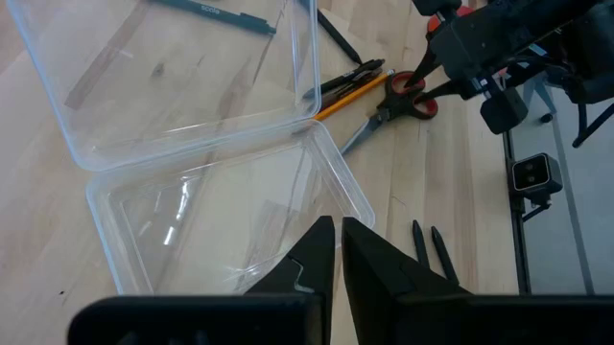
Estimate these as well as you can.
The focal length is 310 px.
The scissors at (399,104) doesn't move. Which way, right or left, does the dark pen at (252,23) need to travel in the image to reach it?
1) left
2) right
2
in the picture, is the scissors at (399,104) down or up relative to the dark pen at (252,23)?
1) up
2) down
2
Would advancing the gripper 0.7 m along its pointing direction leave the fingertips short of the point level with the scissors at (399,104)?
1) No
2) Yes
1
